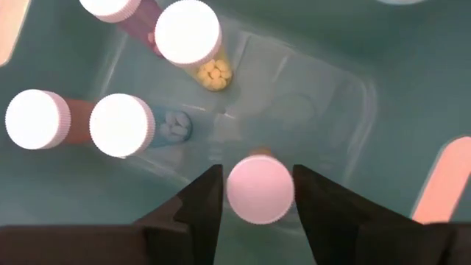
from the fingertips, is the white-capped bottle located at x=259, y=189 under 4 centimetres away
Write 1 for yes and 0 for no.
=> 1
